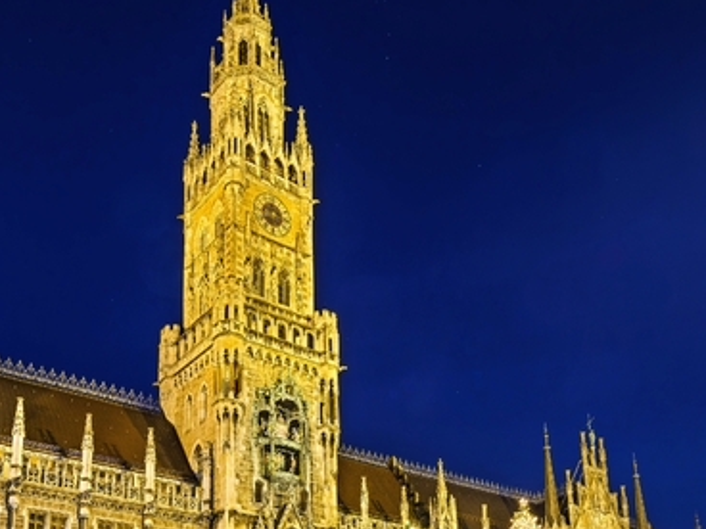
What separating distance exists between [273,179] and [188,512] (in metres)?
25.7

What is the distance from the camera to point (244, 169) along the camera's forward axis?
74703 millimetres

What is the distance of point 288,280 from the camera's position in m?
74.5

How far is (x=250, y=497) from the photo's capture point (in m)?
63.6

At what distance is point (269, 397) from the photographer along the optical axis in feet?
222

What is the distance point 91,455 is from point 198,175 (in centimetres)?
2618

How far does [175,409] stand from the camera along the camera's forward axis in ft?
232

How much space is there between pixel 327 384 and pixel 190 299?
11369 millimetres

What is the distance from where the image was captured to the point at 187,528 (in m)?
61.8

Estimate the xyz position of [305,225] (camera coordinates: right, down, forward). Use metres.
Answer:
(-3.44, -2.83, 78.07)

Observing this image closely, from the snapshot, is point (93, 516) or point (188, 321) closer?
point (93, 516)

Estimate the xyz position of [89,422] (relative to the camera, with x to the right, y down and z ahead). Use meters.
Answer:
(-14.53, 8.71, 57.90)

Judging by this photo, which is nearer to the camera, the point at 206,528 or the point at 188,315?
the point at 206,528

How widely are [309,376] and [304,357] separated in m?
1.35

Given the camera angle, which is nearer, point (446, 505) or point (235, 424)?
point (235, 424)

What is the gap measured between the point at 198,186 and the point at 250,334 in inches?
580

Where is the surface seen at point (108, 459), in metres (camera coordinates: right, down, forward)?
(-14.37, 11.43, 61.69)

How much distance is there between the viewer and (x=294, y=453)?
6835 centimetres

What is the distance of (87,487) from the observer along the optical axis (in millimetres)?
57609

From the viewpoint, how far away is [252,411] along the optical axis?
217 feet

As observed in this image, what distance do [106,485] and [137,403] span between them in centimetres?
1219
